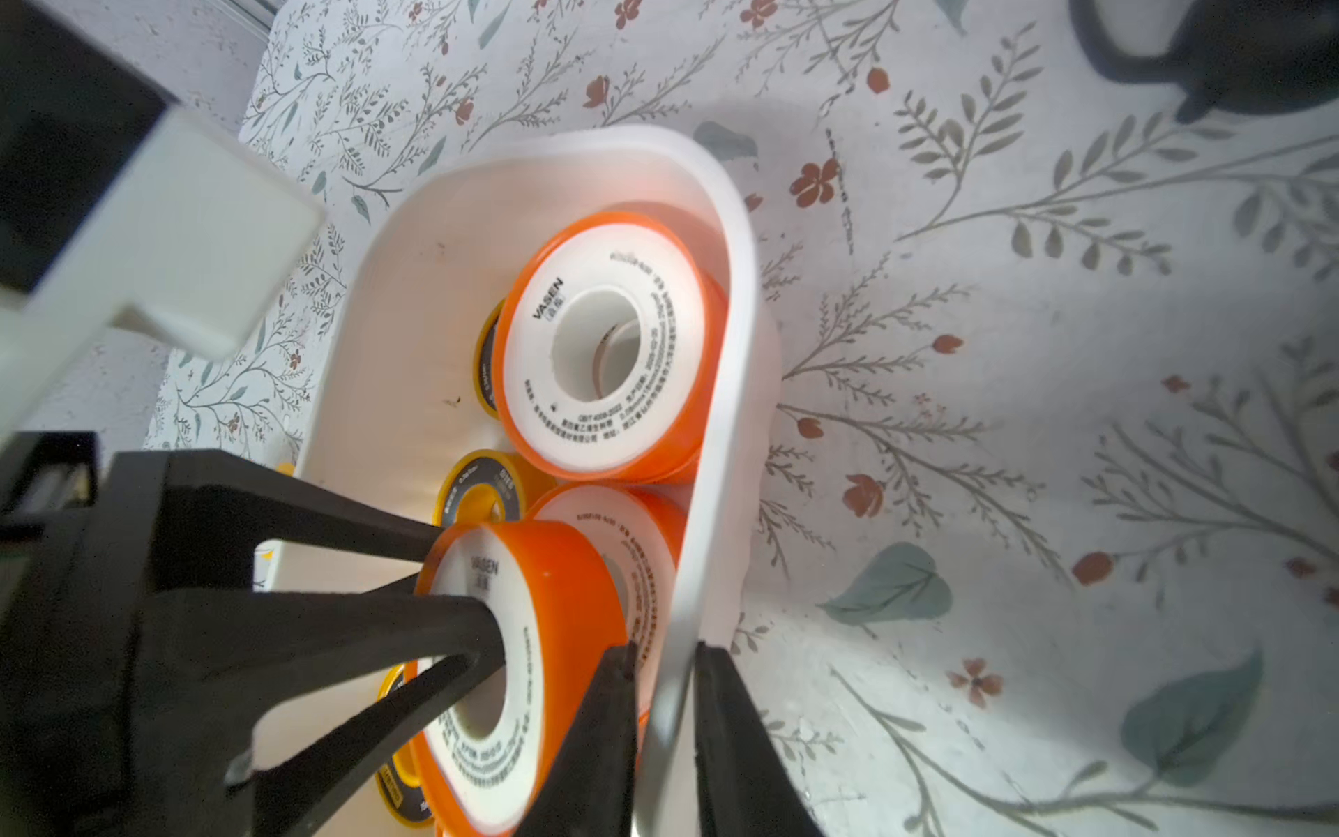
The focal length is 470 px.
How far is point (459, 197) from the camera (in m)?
0.166
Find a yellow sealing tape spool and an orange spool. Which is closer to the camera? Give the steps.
Yellow sealing tape spool: at (495, 483), depth ≈ 18.3 cm
Orange spool: at (616, 248), depth ≈ 13.3 cm
Depths: 13.3 < 18.3
Answer: orange spool
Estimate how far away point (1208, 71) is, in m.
0.112
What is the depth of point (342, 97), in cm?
37.6
